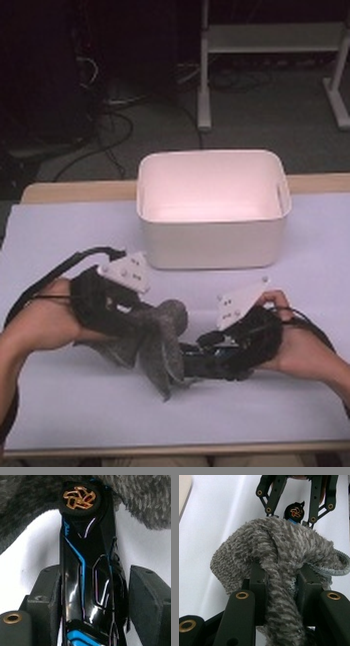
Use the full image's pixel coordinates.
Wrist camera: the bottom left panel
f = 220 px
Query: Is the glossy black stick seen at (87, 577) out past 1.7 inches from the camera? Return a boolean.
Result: true
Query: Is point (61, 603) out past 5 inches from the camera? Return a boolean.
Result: false
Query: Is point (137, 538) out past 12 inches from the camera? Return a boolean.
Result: false
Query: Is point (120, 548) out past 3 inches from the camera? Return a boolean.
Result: true
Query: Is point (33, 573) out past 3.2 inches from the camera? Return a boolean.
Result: true
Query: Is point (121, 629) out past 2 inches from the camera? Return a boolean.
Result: true
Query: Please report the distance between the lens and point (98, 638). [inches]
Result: 2.9
